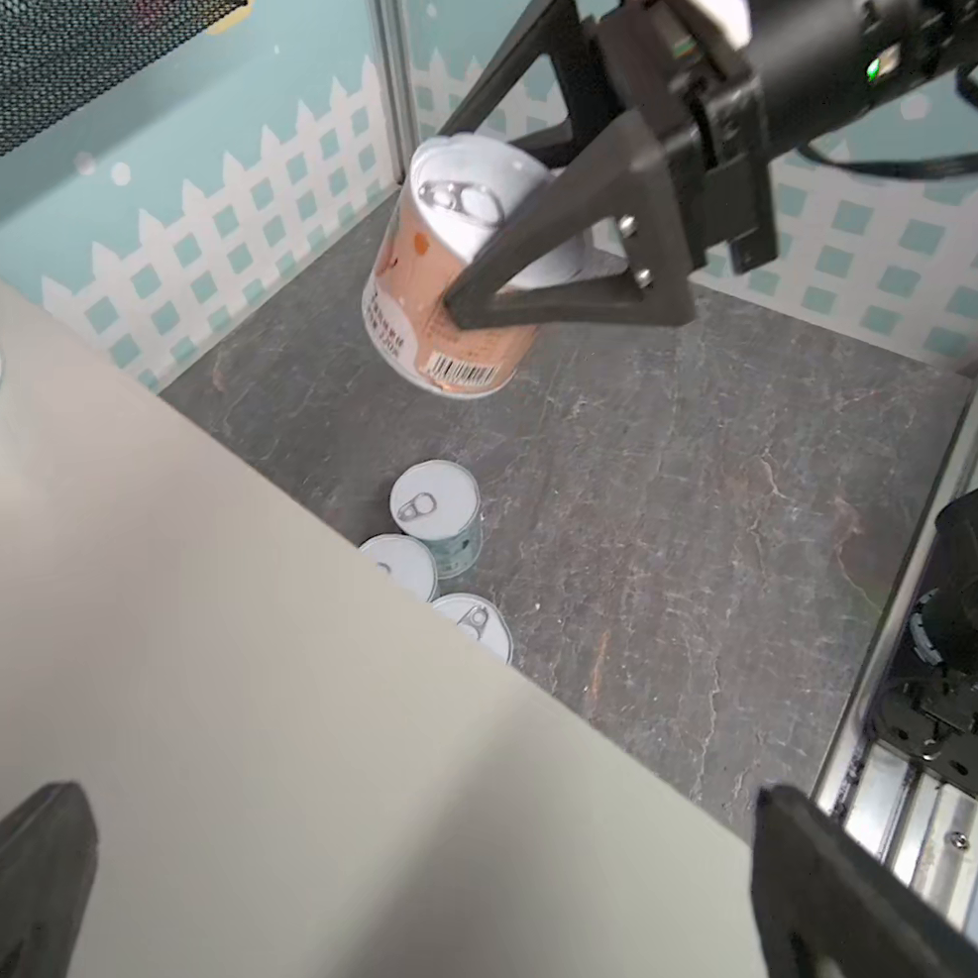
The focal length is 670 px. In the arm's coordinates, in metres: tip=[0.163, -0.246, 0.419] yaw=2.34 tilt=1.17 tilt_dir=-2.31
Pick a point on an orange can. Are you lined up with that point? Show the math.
Orange can: at (471, 176)
Spot straight below the gripper: (449, 902)
Gap right in the picture: about 0.021 m
Gap up in the picture: about 0.210 m
Picture right, in the arm's axes = (cos(yaw), sin(yaw)) = (cos(2.34), sin(2.34)) = (-0.696, 0.718)
Picture up, in the arm's axes = (-sin(yaw), cos(yaw)) = (-0.718, -0.696)
Move = gap right * picture right + gap up * picture up = 0.021 * (-0.696, 0.718) + 0.210 * (-0.718, -0.696) = (-0.165, -0.131) m
New position = tip + move = (0.163, -0.246) + (-0.165, -0.131) = (-0.002, -0.377) m
Length of the move = sqrt((-0.165)^2 + (-0.131)^2) = 0.211 m
Lined up (within 0.02 m)? 0.211 >= 0.02, so no
